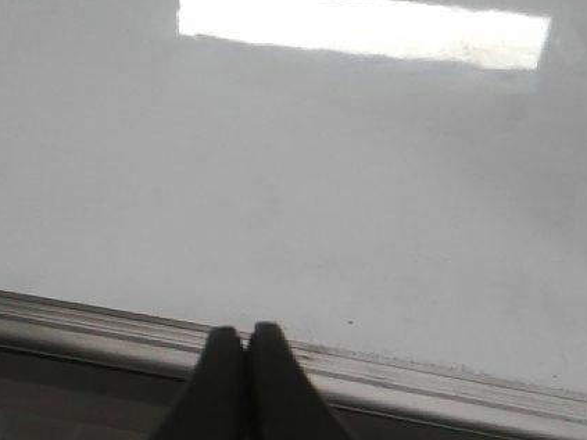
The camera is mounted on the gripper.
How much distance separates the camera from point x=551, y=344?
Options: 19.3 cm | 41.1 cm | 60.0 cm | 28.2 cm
28.2 cm
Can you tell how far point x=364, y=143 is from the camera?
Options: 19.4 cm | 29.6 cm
29.6 cm
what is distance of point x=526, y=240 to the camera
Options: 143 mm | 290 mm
290 mm
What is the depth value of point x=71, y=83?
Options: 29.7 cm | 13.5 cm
29.7 cm
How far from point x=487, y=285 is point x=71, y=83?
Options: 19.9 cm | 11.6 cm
19.9 cm
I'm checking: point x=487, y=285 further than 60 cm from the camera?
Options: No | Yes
No
